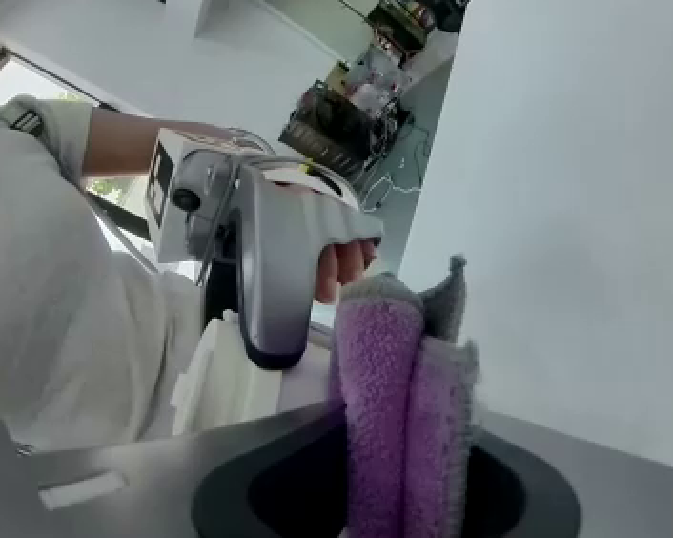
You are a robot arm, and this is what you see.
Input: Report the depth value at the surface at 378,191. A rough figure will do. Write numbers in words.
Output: two hundred thirty-seven centimetres
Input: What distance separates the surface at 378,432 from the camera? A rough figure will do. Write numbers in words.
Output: eight centimetres
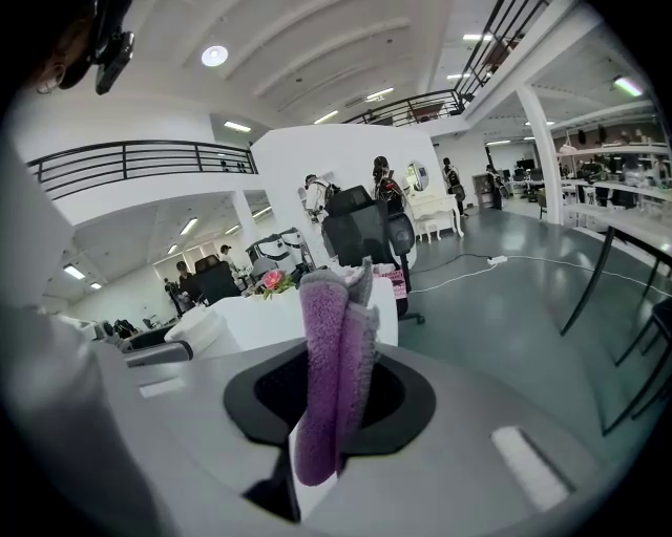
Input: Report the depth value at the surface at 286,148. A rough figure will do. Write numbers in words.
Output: three hundred nineteen centimetres
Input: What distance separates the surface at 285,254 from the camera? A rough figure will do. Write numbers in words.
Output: three hundred fifteen centimetres
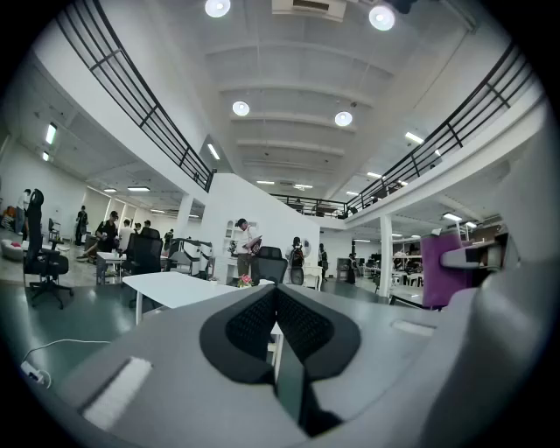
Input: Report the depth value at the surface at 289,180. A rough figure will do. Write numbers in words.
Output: eight hundred forty centimetres
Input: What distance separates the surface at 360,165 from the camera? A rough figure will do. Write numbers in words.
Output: five hundred six centimetres
